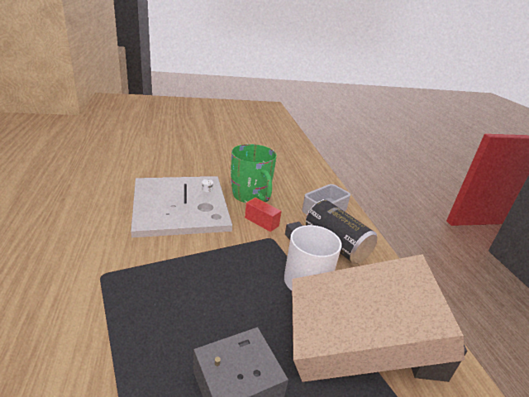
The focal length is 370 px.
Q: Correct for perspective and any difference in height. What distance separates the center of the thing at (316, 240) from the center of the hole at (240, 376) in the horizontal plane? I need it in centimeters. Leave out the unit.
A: 22.5
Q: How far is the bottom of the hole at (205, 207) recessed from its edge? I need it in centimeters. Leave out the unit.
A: 1.3
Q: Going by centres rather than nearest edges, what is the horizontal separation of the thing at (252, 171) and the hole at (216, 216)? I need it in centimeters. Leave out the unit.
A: 13.4
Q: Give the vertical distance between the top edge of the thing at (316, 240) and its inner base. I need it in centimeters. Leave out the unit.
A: 7.6
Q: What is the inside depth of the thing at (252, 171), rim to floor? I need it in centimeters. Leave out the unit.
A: 9.7
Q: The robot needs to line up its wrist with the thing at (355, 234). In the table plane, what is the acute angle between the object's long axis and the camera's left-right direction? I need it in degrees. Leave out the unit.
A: 54
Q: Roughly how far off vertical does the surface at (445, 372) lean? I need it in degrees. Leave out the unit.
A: 0
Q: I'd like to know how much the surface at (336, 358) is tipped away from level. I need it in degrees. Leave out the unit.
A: 90
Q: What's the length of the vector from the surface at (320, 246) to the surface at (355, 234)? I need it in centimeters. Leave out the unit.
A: 6.7
